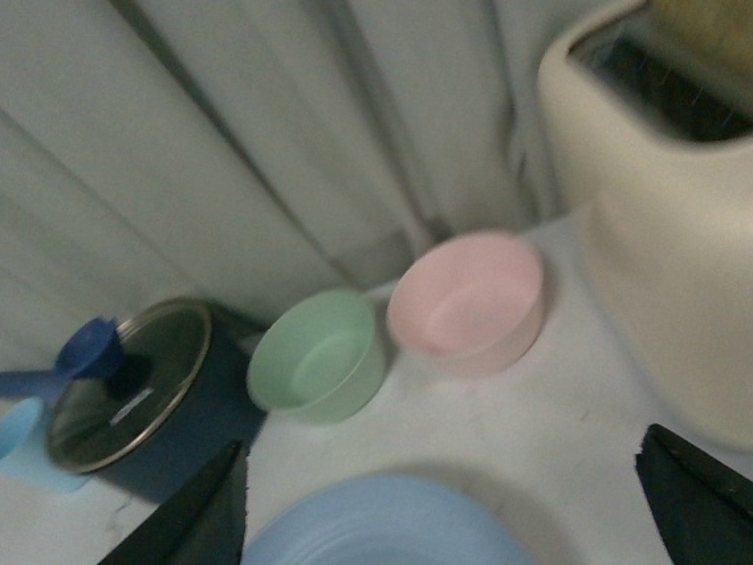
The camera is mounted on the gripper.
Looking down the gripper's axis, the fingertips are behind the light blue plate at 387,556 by 4.9 inches.
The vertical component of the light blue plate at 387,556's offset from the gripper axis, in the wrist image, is 8.0 inches down.
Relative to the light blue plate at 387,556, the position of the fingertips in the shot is higher.
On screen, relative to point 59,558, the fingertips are higher.
